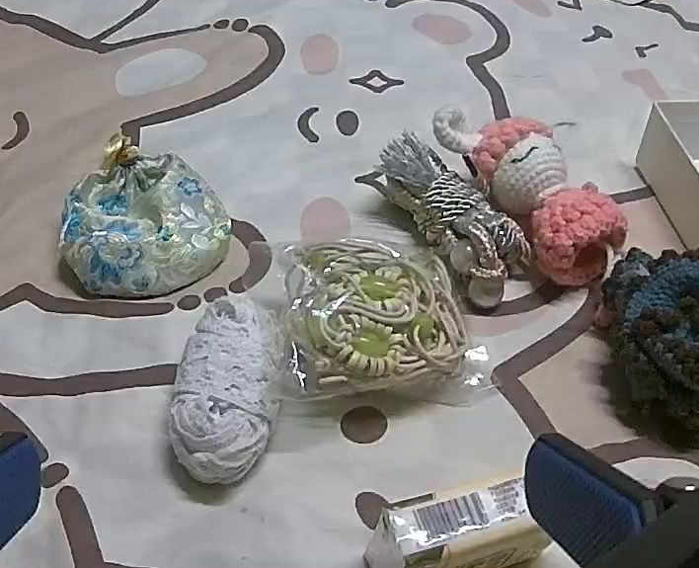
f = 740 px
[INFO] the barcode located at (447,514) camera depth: 0.251 metres
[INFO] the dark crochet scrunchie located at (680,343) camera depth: 0.316 metres
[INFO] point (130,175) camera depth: 0.400 metres
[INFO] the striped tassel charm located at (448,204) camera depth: 0.389 metres
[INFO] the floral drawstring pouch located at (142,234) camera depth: 0.368 metres
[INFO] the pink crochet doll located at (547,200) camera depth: 0.388 metres
